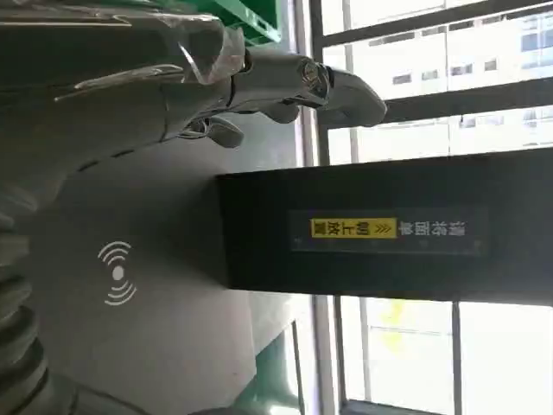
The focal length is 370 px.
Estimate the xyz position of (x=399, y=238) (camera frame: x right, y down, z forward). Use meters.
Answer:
(0.124, 0.031, 0.366)

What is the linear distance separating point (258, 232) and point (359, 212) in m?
0.126

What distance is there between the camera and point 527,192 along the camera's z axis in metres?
0.311

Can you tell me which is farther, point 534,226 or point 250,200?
point 250,200

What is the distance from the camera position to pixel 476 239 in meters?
0.334

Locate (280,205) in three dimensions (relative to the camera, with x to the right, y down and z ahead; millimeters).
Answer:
(5, -2, 425)

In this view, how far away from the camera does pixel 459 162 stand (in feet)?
1.093

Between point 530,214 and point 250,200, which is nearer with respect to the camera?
point 530,214

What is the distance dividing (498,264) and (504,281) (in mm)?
17

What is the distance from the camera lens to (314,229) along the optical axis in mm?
407

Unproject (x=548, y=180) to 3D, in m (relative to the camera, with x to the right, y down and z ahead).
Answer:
(0.232, -0.023, 0.303)

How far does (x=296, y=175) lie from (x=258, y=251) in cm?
10.4

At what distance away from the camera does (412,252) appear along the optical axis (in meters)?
0.361

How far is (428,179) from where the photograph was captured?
34.8 cm

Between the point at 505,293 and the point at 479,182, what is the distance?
105 millimetres

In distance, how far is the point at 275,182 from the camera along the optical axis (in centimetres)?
42.7

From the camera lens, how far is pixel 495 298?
1.092 ft

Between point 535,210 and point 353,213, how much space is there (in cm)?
16.3

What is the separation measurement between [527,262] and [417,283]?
98 millimetres

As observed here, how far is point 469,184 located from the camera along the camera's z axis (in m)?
0.332
